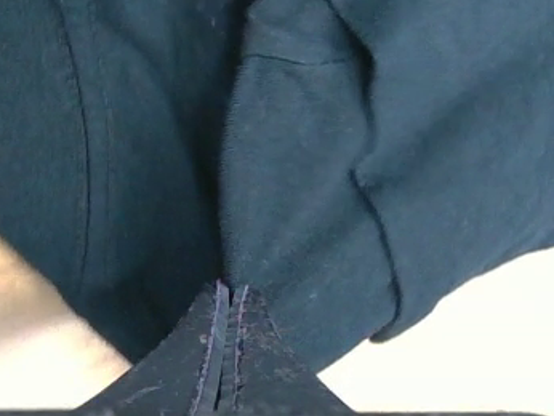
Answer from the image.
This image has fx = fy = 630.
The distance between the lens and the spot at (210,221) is 16 cm.
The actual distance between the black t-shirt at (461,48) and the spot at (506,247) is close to 7 cm.
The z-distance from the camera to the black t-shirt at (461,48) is 18 cm.
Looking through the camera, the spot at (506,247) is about 21 cm away.
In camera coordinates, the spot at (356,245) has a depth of 18 cm.
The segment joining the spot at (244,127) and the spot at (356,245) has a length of 5 cm.
